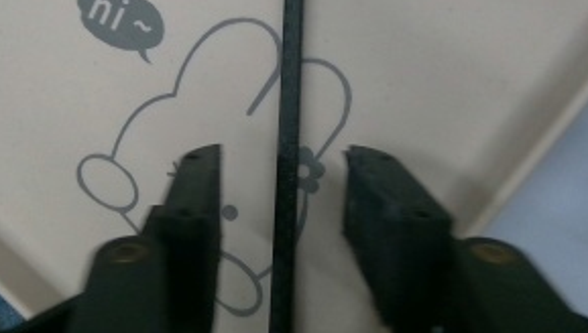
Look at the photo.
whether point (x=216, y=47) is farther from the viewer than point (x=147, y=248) yes
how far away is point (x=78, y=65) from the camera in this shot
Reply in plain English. Roughly 5.1 inches from the viewpoint.
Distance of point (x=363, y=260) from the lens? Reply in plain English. It's roughly 3.4 inches from the lens.
